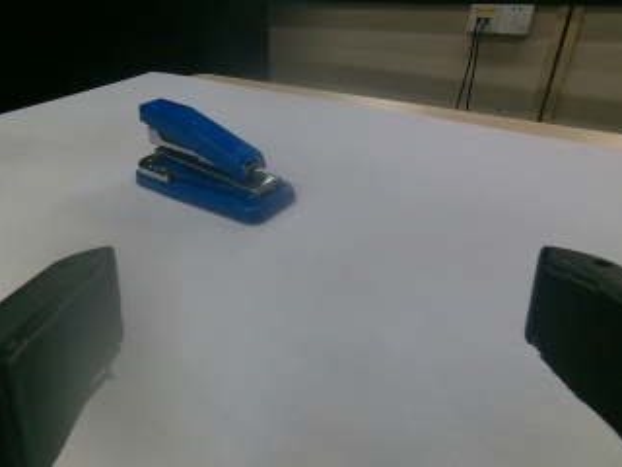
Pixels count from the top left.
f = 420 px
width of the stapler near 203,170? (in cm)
5.6 centimetres

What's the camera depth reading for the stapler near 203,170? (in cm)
30.5 centimetres

